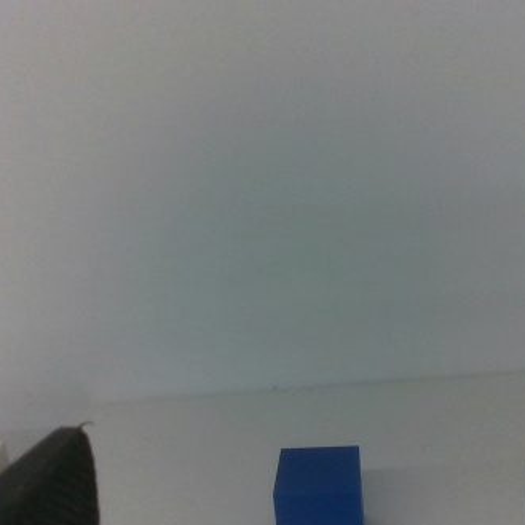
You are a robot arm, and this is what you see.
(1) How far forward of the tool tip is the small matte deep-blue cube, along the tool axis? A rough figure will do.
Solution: Roughly 25 cm.
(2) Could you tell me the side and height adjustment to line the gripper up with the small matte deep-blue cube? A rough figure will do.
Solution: Right: 1 cm / down: 18 cm.
